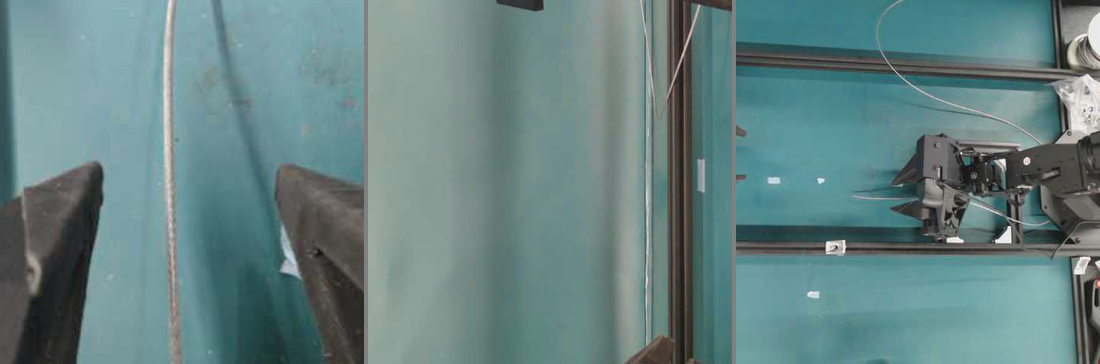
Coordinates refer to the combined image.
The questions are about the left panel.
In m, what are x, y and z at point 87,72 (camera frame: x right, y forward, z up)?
(-0.025, 0.209, 0.030)

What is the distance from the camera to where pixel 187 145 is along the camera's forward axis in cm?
20.5

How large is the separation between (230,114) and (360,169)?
0.036 m

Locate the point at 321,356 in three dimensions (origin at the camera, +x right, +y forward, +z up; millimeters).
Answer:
(34, 196, -43)

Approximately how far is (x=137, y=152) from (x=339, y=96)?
5.5 cm

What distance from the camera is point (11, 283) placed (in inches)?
3.33

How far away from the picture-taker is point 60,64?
0.687 ft

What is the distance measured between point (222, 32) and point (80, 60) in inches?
1.53

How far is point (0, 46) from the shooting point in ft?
0.690

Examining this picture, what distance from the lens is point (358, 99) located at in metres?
0.205

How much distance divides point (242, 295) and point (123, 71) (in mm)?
67

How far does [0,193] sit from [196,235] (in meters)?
0.053

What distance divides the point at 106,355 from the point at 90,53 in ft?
0.262

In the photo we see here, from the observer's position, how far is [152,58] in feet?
0.685

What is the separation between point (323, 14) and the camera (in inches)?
8.22

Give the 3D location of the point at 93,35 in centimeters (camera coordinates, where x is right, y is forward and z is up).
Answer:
(-2.4, 21.0, 4.0)

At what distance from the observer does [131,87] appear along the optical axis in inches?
8.18

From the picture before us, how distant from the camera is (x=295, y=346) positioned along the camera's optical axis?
0.197m
